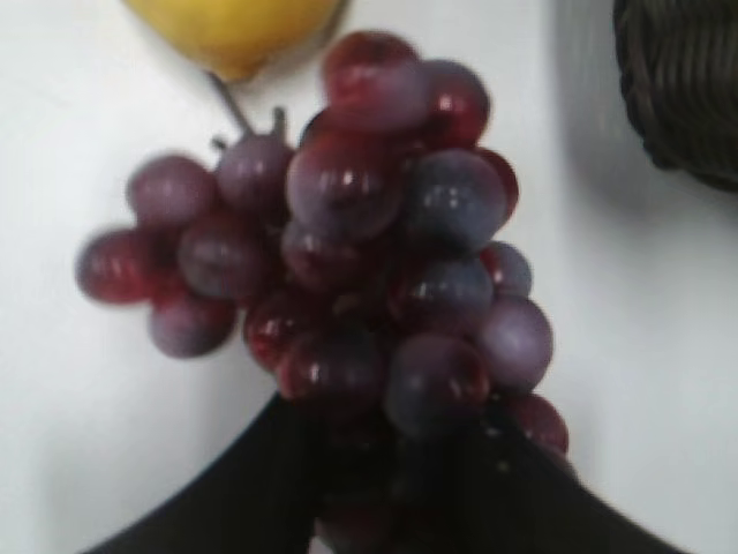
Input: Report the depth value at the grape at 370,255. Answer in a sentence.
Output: The depth is 9.6 centimetres.
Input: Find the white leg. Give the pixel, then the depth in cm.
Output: I can't see the white leg here.
